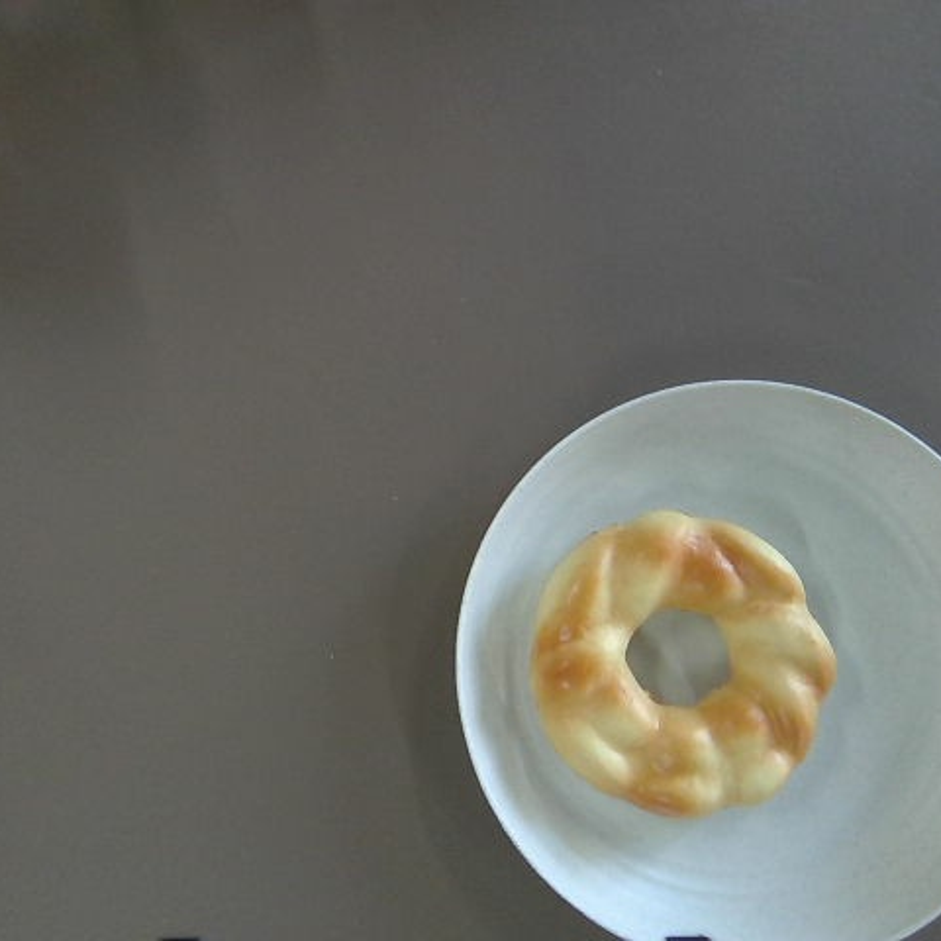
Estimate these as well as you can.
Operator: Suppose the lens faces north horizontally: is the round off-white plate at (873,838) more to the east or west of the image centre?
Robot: East
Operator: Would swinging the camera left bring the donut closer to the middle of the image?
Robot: No
